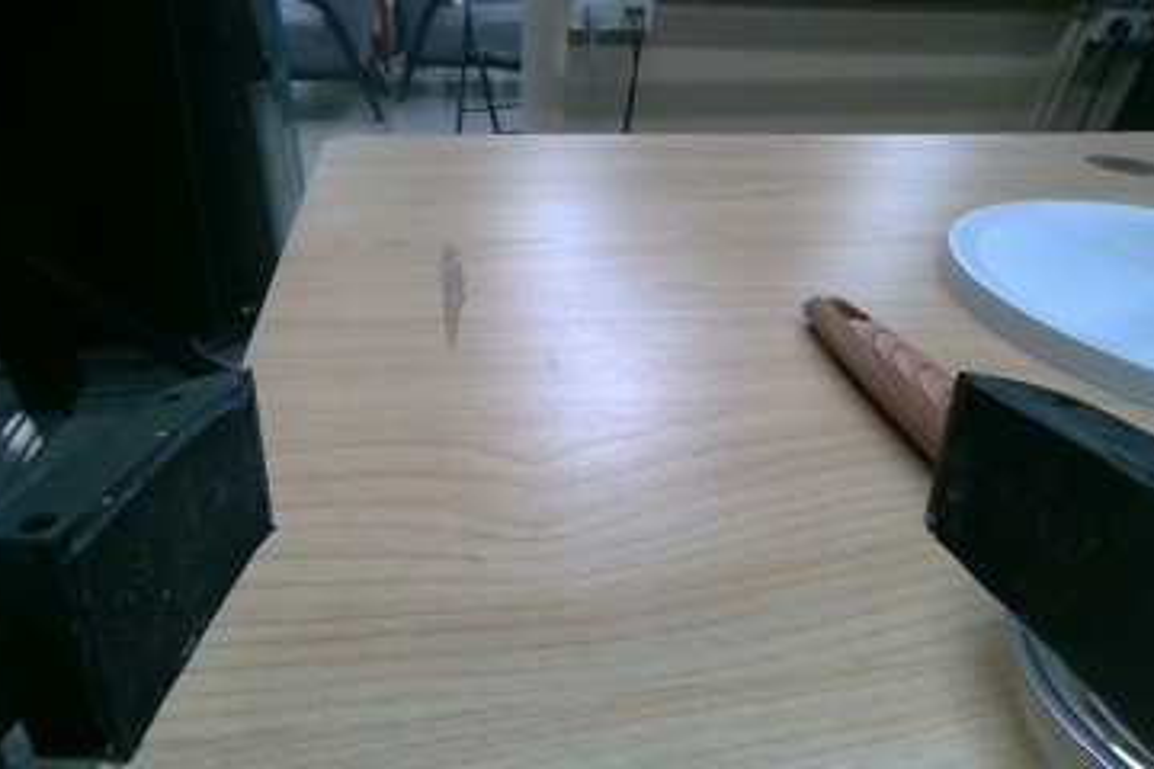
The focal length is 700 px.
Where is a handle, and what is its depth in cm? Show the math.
Position in the image: (902, 376)
Edge pixels: (865, 386), (906, 345)
Apparent span = sqrt((906 - 865)^2 + (386 - 345)^2) = 58 px
True span ≈ 1.9 cm
Depth = focal length * true span / apparent span = 700 * 1.9 / 58 = 22.9 cm
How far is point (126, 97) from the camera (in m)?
1.140
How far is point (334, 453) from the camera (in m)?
0.199
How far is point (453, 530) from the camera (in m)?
0.176
